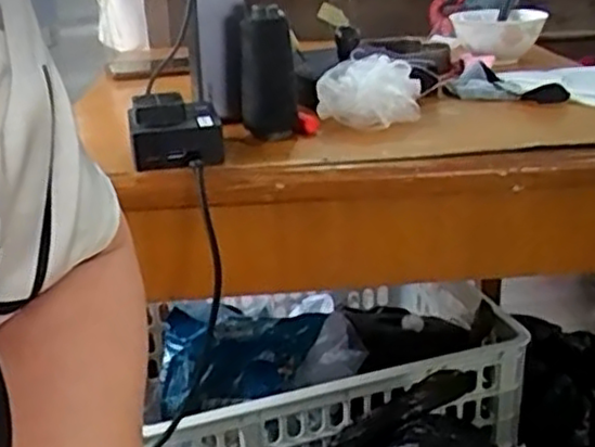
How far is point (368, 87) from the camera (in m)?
0.667
